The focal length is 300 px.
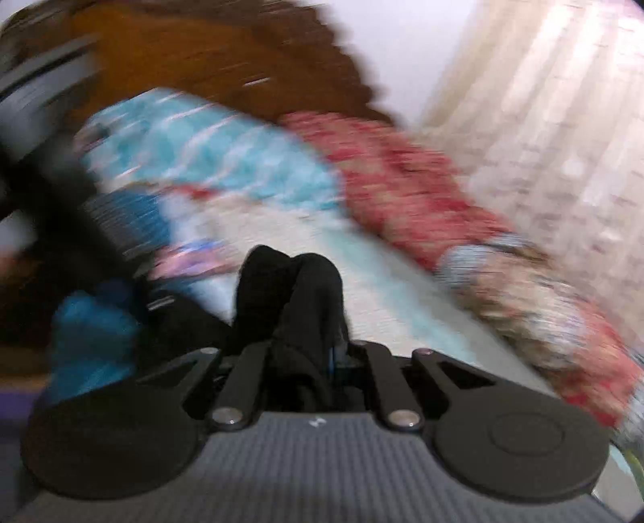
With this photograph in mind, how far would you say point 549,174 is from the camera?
0.96 m

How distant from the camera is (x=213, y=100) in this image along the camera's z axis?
2.713ft

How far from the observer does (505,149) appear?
110.6cm

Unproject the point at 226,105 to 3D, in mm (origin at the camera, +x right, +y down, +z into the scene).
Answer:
(-297, -498, 856)

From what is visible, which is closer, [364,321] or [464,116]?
[364,321]

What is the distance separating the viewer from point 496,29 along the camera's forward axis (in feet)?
3.29

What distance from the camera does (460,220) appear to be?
3.029 feet

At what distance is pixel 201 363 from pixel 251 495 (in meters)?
0.05

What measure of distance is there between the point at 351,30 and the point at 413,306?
1.09 m

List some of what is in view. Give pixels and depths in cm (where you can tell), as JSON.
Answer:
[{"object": "brown wooden headboard", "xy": [201, 52], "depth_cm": 74.2}, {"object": "black pants", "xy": [290, 290]}]

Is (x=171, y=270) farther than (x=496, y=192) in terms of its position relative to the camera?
No

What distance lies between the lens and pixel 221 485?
36mm

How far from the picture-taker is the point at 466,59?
1.17 meters

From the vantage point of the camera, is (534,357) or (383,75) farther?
(383,75)

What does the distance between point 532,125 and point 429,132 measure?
547 millimetres

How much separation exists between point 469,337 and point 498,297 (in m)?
0.15

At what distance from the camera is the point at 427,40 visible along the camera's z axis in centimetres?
110.3

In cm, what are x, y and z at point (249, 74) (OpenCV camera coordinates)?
(-22.2, -60.4, 83.8)
